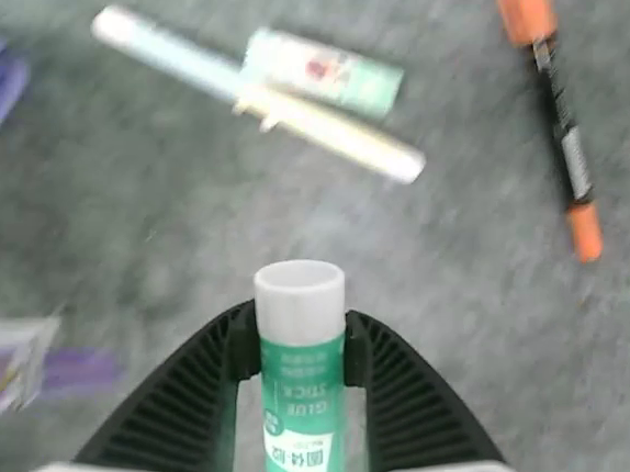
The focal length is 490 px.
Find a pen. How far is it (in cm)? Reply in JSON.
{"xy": [119, 27], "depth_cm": 19.9}
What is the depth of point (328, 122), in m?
0.205
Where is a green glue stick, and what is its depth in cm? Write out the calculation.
Location: (350, 81)
Edge pixels: (247, 49), (395, 95)
Span in pixels = sqrt((395 - 247)**2 + (95 - 49)**2) = 155 px
True span ~ 6.1 cm
Distance from the camera = focal length * true span / span in pixels = 490 * 6.1 / 155 = 19.3 cm
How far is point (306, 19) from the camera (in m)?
0.207
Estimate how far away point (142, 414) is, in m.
0.088
